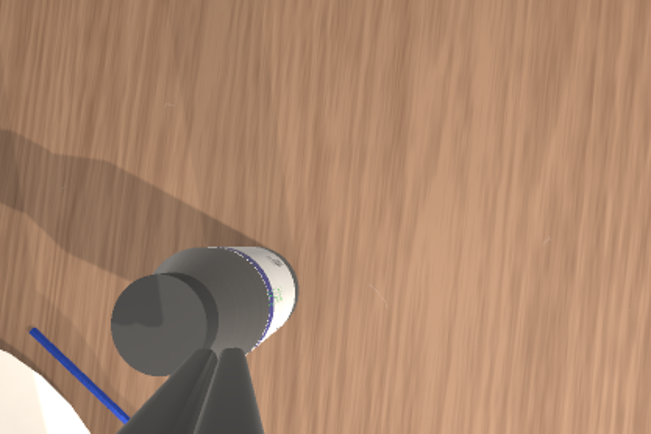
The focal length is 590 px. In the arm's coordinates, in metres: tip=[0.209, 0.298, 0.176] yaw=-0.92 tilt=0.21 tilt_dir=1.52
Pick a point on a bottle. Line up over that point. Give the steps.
Bottle: pixel (206, 309)
Going straight down, the gripper lands at: (307, 306)
Gap right in the picture ≈ -0.013 m
Gap up in the picture ≈ 0.013 m
Picture right, in the arm's axes = (cos(yaw), sin(yaw)) = (cos(-0.92), sin(-0.92)) = (0.606, -0.796)
Picture up, in the arm's axes = (-sin(yaw), cos(yaw)) = (0.796, 0.606)
Move = gap right × picture right + gap up × picture up = -0.013 × (0.606, -0.796) + 0.013 × (0.796, 0.606) = (0.002, 0.018) m
Target = tip + move = (0.209, 0.298) + (0.002, 0.018) = (0.211, 0.316) m
Length of the move = √(0.002² + 0.018²) = 0.018 m
Already lined up (within 0.02 m)? 0.018 < 0.02, so yes
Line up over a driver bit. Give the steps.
Driver bit: pixel (80, 375)
Going straight down, the gripper lands at: (307, 306)
Gap right in the picture ≈ -0.125 m
Gap up in the picture ≈ -0.034 m
Picture right, in the arm's axes = (cos(yaw), sin(yaw)) = (cos(-0.92), sin(-0.92)) = (0.606, -0.796)
Picture up, in the arm's axes = (-sin(yaw), cos(yaw)) = (0.796, 0.606)
Move = gap right × picture right + gap up × picture up = -0.125 × (0.606, -0.796) + (-0.034) × (0.796, 0.606) = (-0.103, 0.079) m
Target = tip + move = (0.209, 0.298) + (-0.103, 0.079) = (0.106, 0.377) m
Length of the move = √((-0.103)² + 0.079²) = 0.130 m
Already lined up (within 0.02 m)? 0.130 ≥ 0.02, so no
